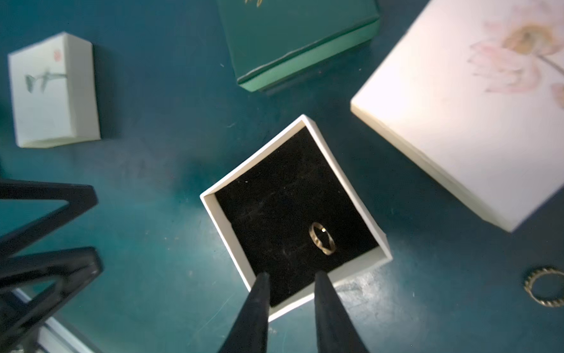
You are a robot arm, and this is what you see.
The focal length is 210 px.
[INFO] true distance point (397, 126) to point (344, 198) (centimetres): 4
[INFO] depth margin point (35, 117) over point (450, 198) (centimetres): 8
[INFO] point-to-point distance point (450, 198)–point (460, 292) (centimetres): 5
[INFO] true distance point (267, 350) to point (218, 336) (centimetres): 4
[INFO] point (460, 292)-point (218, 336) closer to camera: point (460, 292)
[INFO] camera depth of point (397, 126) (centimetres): 10
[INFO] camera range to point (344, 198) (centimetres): 12
